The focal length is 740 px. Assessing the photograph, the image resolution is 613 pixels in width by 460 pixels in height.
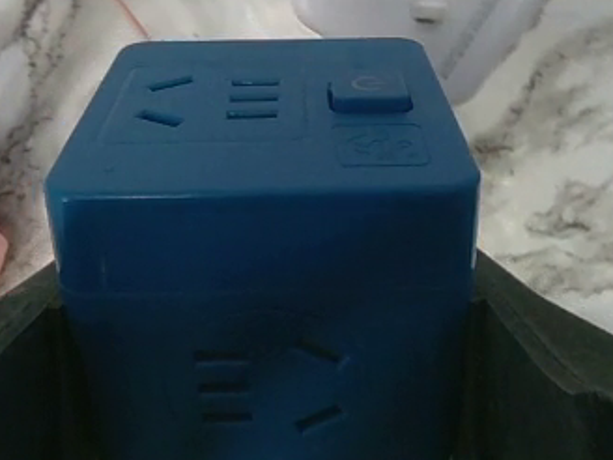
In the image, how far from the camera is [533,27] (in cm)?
23.3

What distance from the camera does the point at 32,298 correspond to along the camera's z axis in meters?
0.109

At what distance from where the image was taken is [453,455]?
12.8cm

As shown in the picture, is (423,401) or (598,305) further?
(598,305)

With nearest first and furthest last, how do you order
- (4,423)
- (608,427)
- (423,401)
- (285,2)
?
(608,427) → (4,423) → (423,401) → (285,2)

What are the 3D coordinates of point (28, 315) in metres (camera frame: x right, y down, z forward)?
(-0.038, 0.012, 0.103)

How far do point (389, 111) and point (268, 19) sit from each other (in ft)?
0.515

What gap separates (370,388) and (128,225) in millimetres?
42

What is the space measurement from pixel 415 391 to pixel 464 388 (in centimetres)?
1.6

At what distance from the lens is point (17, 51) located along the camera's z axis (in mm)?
288

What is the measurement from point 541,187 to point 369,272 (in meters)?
0.168

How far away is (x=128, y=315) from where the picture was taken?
0.104 metres

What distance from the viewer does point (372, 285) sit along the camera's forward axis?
0.335 ft

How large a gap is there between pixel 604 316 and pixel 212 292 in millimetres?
201

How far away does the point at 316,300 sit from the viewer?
103 millimetres

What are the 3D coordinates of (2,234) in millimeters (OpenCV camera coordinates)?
(-133, 2, 322)

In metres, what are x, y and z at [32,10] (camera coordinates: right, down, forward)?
(-0.107, -0.086, 0.280)

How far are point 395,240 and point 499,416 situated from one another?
28 millimetres

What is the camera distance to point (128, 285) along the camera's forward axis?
0.333 feet

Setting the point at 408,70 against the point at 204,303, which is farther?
the point at 408,70

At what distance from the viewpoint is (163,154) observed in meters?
0.103

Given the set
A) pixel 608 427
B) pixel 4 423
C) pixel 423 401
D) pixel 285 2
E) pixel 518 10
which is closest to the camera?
pixel 608 427

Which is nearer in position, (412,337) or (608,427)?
(608,427)
